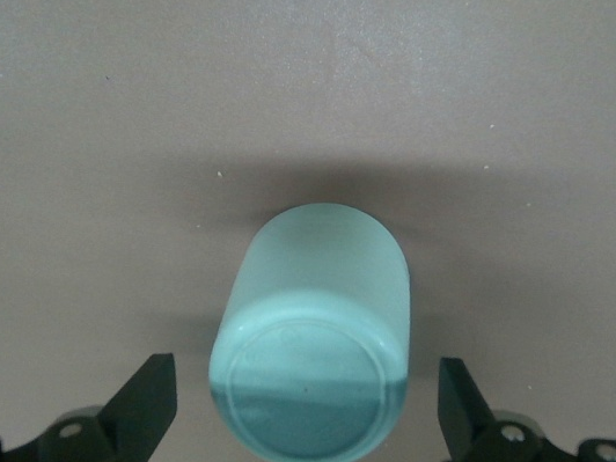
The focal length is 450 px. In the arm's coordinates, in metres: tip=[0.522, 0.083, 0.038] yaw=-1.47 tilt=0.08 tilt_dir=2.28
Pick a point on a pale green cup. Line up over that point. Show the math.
Pale green cup: pixel (313, 337)
Going straight down, the gripper lands at: (311, 368)
Gap right in the image ≈ 0.006 m
Gap up in the image ≈ 0.033 m
Image right, in the arm's axes = (cos(yaw), sin(yaw)) = (cos(-1.47), sin(-1.47)) = (0.101, -0.995)
Image up, in the arm's axes = (-sin(yaw), cos(yaw)) = (0.995, 0.101)
Move = gap right × image right + gap up × image up = 0.006 × (0.101, -0.995) + 0.033 × (0.995, 0.101) = (0.033, -0.003) m
Target = tip + move = (0.522, 0.083) + (0.033, -0.003) = (0.555, 0.080) m
Distance to move = √(0.033² + (-0.003)²) = 0.033 m
Already lined up (within 0.02 m)? 0.033 ≥ 0.02, so no
